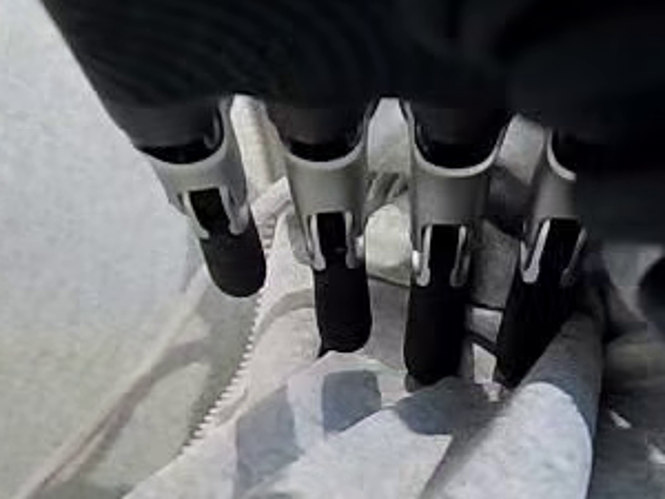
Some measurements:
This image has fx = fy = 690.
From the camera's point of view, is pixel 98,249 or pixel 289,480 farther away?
pixel 98,249

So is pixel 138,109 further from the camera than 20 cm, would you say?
No

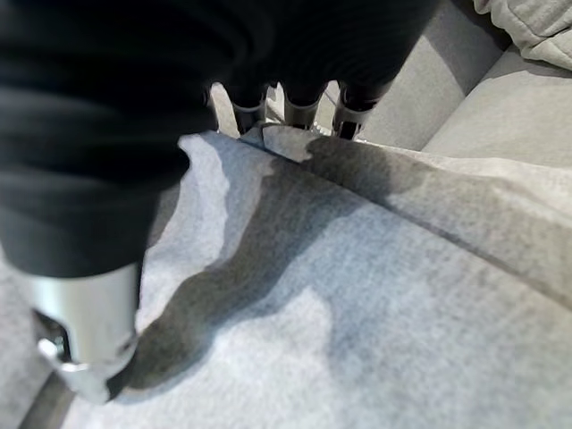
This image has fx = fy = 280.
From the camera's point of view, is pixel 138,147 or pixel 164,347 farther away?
pixel 164,347

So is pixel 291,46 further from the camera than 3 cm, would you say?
Yes

